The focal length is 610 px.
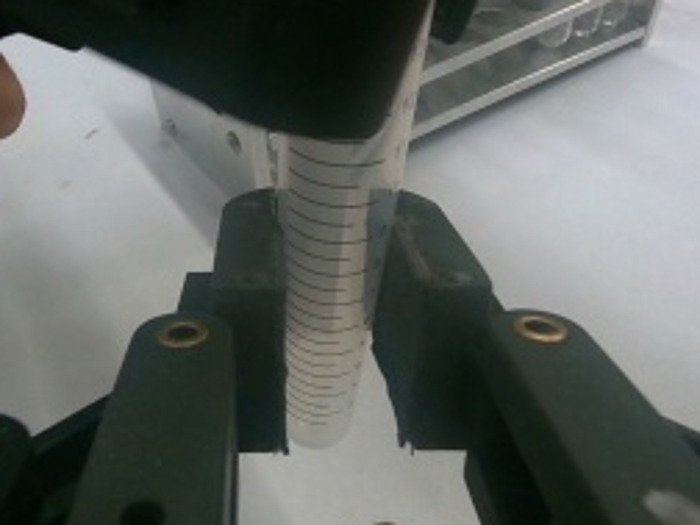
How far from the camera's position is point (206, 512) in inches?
1.92

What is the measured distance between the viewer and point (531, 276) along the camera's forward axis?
225 mm

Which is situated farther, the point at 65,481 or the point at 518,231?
the point at 518,231

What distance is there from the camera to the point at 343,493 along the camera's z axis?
0.556 feet

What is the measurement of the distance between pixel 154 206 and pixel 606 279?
0.180 m

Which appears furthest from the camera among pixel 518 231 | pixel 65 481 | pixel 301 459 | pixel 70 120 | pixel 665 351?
pixel 70 120

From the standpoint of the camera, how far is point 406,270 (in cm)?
8.4

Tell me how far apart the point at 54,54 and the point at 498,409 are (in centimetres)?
37.6

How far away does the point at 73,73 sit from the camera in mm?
339

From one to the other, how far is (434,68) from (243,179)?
3.57 inches

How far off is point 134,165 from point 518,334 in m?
0.240

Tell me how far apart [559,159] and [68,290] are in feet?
0.694

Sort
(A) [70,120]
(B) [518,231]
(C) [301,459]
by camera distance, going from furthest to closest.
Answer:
(A) [70,120] > (B) [518,231] > (C) [301,459]

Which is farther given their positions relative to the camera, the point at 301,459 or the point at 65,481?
the point at 301,459

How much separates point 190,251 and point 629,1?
0.827 ft

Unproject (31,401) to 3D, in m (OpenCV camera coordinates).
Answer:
(-0.104, 0.046, 0.188)

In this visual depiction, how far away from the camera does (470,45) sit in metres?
0.259

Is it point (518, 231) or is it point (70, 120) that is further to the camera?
point (70, 120)

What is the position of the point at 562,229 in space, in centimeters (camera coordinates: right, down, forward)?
(8.1, -1.3, 24.2)

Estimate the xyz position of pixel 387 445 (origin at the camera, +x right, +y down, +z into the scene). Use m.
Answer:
(0.010, 0.053, 0.179)

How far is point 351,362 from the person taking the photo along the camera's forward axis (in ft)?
0.336

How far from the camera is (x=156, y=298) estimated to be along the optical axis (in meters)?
0.219

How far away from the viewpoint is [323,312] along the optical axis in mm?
93
